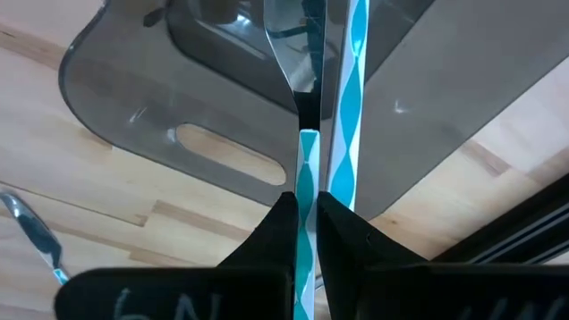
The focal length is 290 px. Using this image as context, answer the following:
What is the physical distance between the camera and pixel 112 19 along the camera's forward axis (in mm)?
156

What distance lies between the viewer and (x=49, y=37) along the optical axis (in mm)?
160

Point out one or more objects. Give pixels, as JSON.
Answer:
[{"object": "light-blue-handled utensil", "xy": [306, 178]}]

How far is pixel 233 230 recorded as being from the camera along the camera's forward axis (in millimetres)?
275

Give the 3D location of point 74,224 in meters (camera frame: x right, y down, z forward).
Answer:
(-0.190, 0.059, 0.259)

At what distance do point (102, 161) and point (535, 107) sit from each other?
12.44 inches

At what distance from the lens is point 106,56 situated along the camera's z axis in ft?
0.553

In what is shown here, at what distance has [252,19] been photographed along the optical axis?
15.9 centimetres

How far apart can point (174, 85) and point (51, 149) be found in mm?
111

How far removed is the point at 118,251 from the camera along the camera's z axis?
0.287m

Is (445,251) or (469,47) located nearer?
(469,47)

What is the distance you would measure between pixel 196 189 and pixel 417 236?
0.221 meters

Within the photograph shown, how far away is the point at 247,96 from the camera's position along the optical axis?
0.189 m

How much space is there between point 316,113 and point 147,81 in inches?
4.86

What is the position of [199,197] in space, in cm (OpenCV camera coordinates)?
(-7.2, 3.1, 24.5)

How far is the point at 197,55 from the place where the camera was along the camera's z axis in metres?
0.171

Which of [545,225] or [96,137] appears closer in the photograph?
[96,137]

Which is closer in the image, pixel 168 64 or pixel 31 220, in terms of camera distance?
pixel 168 64
